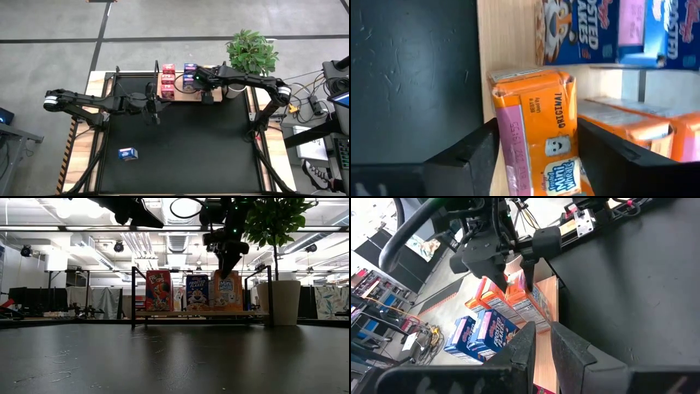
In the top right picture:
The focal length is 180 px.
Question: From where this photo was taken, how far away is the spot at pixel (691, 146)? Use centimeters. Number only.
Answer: 12.8

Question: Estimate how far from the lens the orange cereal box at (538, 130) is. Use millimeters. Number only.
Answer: 89

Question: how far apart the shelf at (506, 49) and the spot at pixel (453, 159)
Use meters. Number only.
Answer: 0.159

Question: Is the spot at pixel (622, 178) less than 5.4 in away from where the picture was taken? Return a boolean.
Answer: true

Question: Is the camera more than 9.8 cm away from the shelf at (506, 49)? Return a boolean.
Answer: true

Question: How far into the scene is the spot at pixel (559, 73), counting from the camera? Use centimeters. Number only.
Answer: 9.1

